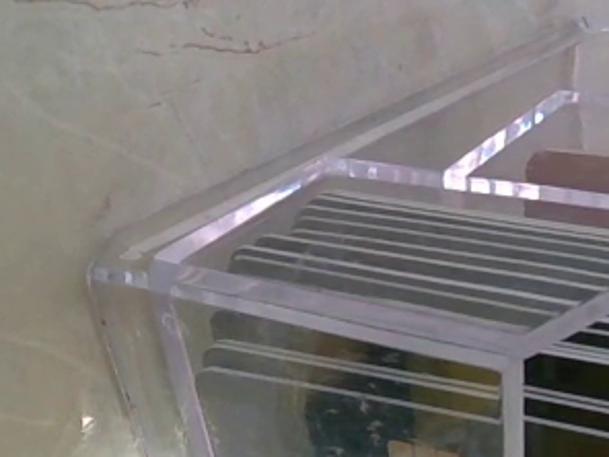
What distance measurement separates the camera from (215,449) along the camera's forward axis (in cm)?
10.2

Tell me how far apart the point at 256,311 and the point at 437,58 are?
5.3cm

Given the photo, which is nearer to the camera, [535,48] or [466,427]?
[466,427]

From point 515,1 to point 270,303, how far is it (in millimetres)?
70

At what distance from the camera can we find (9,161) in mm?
83

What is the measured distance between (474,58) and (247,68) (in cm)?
4.2

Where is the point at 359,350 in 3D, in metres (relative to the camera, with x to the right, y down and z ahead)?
(0.006, 0.012, 0.081)

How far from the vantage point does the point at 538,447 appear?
0.248 feet

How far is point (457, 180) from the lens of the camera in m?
0.105

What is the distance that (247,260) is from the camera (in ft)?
0.309

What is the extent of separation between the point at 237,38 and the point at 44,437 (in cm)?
5.2

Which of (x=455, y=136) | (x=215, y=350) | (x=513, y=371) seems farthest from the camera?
(x=455, y=136)

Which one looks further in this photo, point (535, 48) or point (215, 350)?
point (535, 48)

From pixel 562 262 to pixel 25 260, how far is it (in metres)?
0.057

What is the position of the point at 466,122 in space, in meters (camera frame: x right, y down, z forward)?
(0.023, -0.015, 0.117)

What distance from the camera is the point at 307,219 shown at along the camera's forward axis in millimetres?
100

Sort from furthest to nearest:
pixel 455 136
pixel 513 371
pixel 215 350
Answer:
pixel 455 136, pixel 215 350, pixel 513 371

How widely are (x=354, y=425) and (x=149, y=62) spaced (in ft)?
0.148

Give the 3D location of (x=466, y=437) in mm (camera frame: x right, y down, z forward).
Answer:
(16, 21, 78)

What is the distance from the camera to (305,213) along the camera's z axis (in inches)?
3.96

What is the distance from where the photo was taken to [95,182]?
9.0cm

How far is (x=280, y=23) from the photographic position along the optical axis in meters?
0.099
